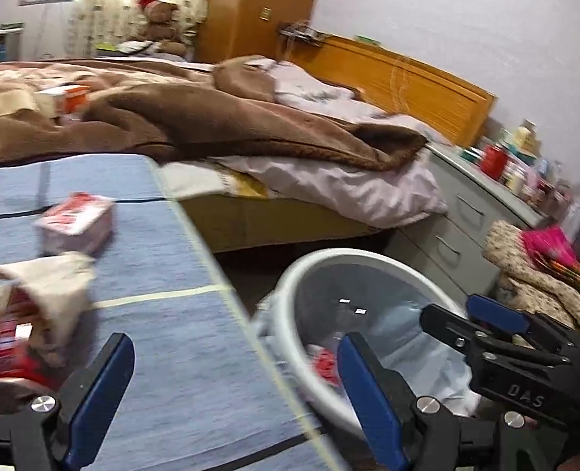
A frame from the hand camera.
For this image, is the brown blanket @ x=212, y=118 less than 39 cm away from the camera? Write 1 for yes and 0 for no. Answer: 0
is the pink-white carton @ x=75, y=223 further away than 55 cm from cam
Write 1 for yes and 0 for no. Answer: 0
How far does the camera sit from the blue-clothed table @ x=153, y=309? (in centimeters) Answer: 24.6 cm.
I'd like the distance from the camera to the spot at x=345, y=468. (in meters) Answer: 0.188 m.
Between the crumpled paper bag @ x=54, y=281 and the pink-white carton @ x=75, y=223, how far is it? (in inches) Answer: 3.7 in.
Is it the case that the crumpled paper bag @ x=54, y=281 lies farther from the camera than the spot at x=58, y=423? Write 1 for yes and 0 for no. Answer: 1
